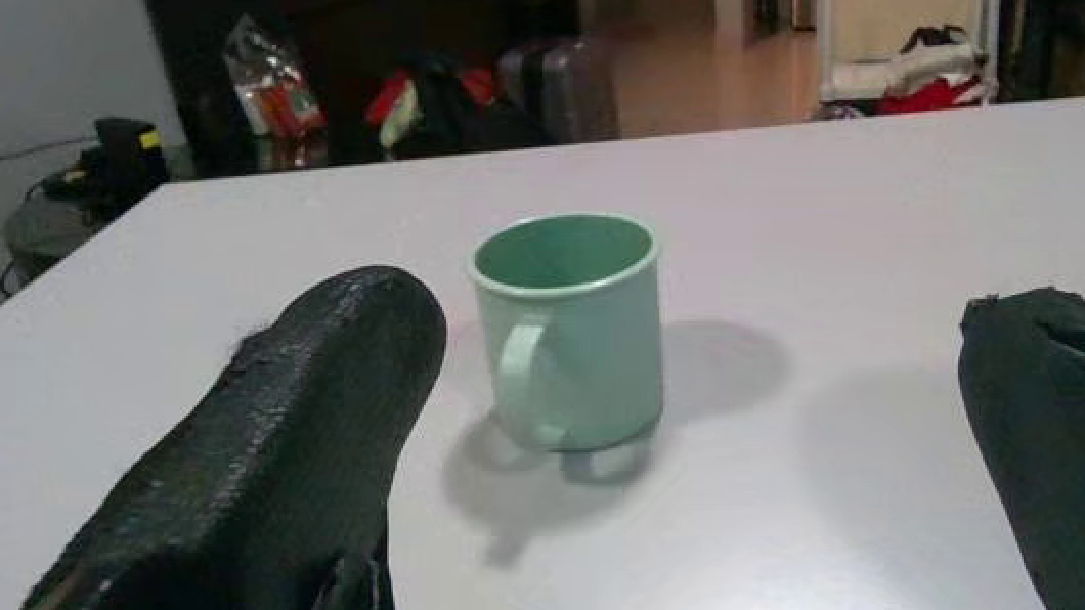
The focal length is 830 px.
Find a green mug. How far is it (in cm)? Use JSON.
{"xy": [566, 334], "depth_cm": 30.3}
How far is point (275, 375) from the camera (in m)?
0.071
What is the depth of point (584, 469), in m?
0.337
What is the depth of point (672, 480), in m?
0.327
